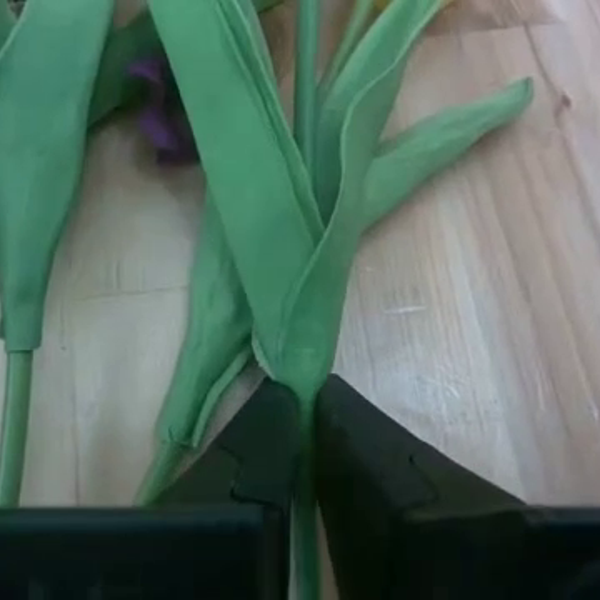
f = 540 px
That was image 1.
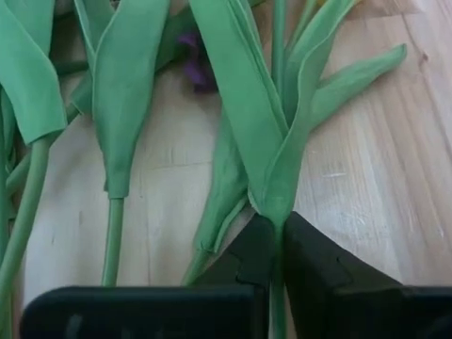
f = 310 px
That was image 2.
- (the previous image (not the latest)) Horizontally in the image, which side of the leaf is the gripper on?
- right
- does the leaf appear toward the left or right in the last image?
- left
